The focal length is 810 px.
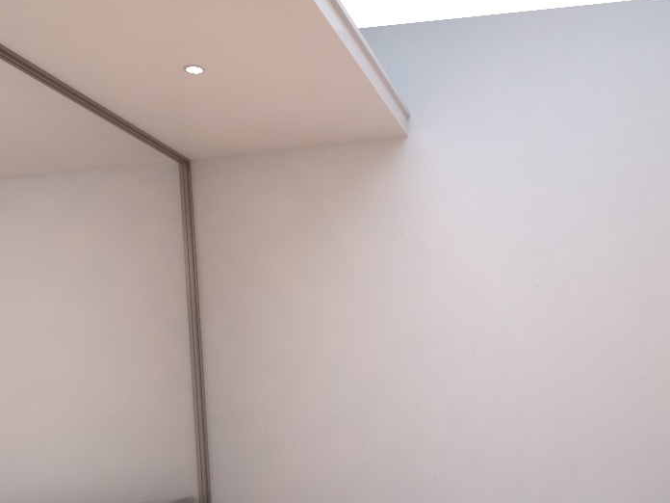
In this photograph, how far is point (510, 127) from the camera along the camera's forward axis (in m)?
4.25

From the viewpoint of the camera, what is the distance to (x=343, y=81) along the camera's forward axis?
12.3 ft

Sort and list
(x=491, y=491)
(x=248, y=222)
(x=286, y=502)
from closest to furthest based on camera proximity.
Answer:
1. (x=491, y=491)
2. (x=286, y=502)
3. (x=248, y=222)

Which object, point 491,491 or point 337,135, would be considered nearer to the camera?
point 491,491

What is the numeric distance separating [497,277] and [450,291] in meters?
0.24

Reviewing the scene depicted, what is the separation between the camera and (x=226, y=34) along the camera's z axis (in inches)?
132

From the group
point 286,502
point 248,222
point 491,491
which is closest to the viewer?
point 491,491

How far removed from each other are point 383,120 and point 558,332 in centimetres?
135

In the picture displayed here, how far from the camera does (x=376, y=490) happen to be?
4099mm

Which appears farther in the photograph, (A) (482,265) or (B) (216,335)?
(B) (216,335)

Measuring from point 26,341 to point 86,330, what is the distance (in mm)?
343

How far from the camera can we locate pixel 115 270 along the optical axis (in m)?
3.92

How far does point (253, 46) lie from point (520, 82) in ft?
4.80

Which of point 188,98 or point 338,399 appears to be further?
point 338,399

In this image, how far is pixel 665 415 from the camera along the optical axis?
3.73 metres

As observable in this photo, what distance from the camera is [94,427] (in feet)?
11.8

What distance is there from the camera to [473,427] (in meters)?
4.01

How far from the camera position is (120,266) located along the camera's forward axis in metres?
3.97

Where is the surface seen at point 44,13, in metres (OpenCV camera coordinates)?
(-0.91, -0.76, 3.26)

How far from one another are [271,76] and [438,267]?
119 centimetres

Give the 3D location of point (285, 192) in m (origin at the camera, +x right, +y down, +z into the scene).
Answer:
(-0.24, -0.30, 4.53)

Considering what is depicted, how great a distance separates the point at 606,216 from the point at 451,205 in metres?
0.80

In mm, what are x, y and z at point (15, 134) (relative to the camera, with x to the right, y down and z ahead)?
(-1069, -392, 3485)
